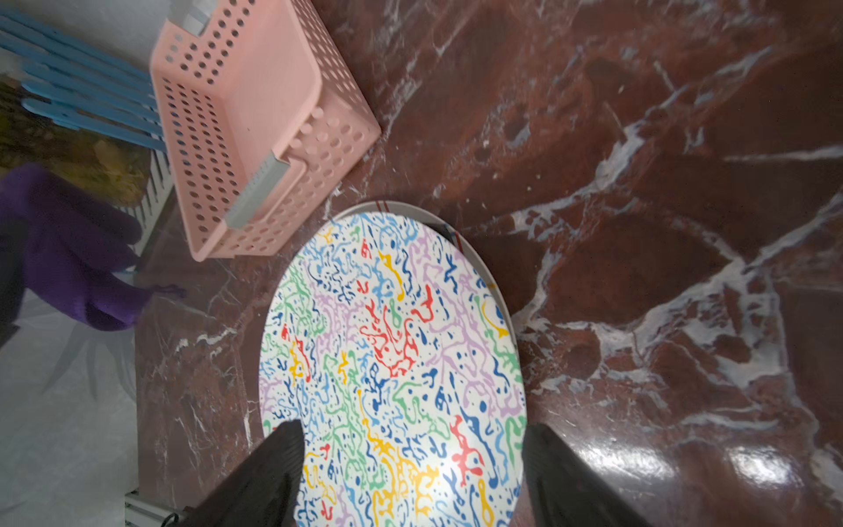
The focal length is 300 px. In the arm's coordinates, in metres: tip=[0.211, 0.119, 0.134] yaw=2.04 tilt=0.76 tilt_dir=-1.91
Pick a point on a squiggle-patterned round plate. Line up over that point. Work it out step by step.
Squiggle-patterned round plate: at (390, 357)
Going straight down, the gripper lands at: (508, 369)
Gap right in the image ≈ -0.089 m
Gap up in the image ≈ -0.007 m, after correcting for the viewing angle (in raw pixels, the point is above the landing spot)
Image right, in the arm's axes = (cos(yaw), sin(yaw)) = (cos(2.04), sin(2.04)) = (-0.452, 0.892)
Image up, in the arm's axes = (-sin(yaw), cos(yaw)) = (-0.892, -0.452)
Move = gap right · image right + gap up · image up = -0.089 · (-0.452, 0.892) + (-0.007) · (-0.892, -0.452) = (0.046, -0.076) m
Goal = tip + move = (0.211, 0.119) + (0.046, -0.076) = (0.257, 0.043) m
Length of the move = √(0.046² + (-0.076)²) = 0.089 m
Lined up before the move (within 0.02 m)? 0.089 ≥ 0.02, so no
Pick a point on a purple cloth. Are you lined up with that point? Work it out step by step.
Purple cloth: at (83, 233)
Going straight down, the gripper lands at: (508, 369)
Gap right in the image ≈ -0.369 m
Gap up in the image ≈ 0.088 m
Image right, in the arm's axes = (cos(yaw), sin(yaw)) = (cos(2.04), sin(2.04)) = (-0.452, 0.892)
Image up, in the arm's axes = (-sin(yaw), cos(yaw)) = (-0.892, -0.452)
Move = gap right · image right + gap up · image up = -0.369 · (-0.452, 0.892) + 0.088 · (-0.892, -0.452) = (0.088, -0.369) m
Goal = tip + move = (0.211, 0.119) + (0.088, -0.369) = (0.299, -0.250) m
Length of the move = √(0.088² + (-0.369)²) = 0.379 m
Lined up (within 0.02 m)? 0.379 ≥ 0.02, so no
